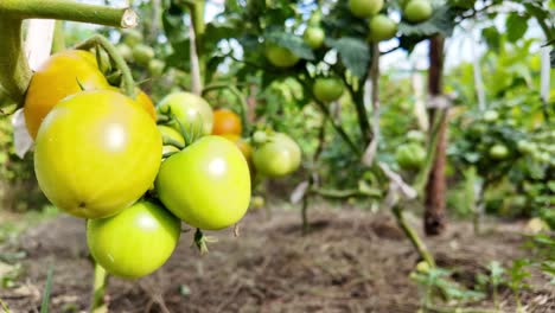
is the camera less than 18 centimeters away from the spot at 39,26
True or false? False.
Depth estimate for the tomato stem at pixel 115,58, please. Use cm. 38.6 centimeters.
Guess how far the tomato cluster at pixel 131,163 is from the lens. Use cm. 34.5 centimeters.
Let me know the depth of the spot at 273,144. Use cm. 54.2 centimeters.
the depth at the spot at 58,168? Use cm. 33.5 centimeters.
